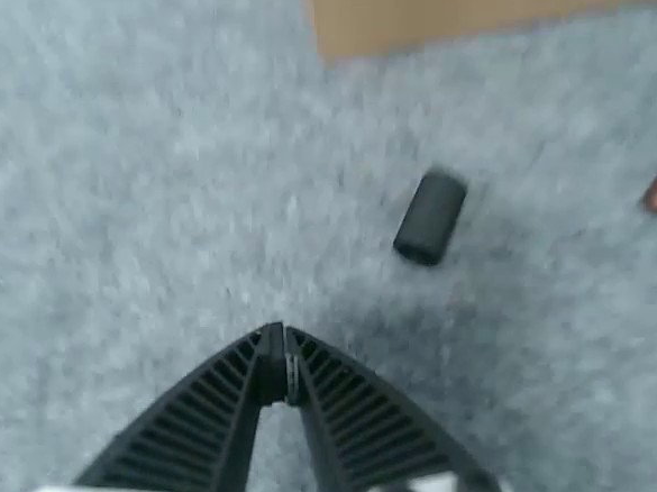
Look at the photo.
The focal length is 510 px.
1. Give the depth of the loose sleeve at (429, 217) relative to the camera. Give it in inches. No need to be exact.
It's about 7 in away.
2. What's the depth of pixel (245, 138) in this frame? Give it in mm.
The camera is 223 mm from pixel (245, 138).
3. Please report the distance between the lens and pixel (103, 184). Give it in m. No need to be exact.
It's about 0.21 m away.
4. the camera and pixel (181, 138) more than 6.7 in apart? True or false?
True.
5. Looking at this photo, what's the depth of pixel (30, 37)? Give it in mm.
It's about 261 mm away.
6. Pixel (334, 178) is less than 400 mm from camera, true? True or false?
True.
